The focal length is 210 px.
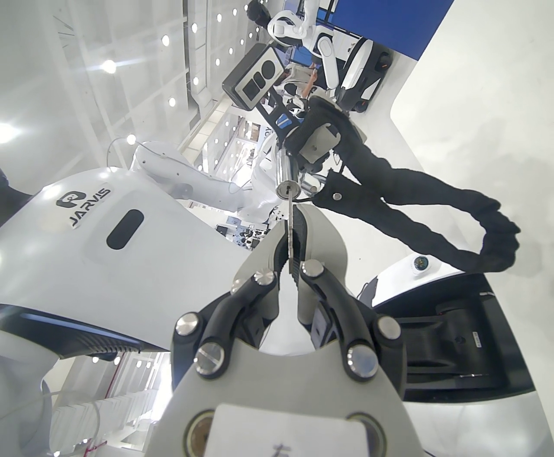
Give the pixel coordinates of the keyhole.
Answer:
(288,188)

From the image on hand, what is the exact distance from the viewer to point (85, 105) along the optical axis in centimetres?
270.6

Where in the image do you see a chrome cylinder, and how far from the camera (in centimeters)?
(283, 171), 16.3 centimeters

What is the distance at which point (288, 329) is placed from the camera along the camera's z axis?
35.4cm

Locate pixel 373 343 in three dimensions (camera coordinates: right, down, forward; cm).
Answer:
(3.0, 4.2, 6.7)

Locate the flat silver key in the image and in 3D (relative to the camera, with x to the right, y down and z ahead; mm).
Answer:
[291, 242], at (6, 14, 114)

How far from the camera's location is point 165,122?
4329 mm

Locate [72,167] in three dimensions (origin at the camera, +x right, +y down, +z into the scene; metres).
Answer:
(-3.082, -0.729, 2.808)

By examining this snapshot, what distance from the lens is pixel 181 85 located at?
14.451 feet

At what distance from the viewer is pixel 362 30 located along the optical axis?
0.960 meters

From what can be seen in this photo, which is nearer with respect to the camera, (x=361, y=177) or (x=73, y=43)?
(x=361, y=177)

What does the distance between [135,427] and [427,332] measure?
5797 millimetres

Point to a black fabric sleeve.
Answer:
(433,225)

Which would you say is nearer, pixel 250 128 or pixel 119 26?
pixel 119 26

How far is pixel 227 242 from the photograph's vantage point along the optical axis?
427 millimetres

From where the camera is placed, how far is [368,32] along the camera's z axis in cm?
95.9

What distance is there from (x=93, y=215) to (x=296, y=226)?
0.311 m

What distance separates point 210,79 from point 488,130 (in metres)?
6.324

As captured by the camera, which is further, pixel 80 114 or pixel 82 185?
pixel 80 114

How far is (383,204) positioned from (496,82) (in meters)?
0.329

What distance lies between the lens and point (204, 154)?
529.3 centimetres
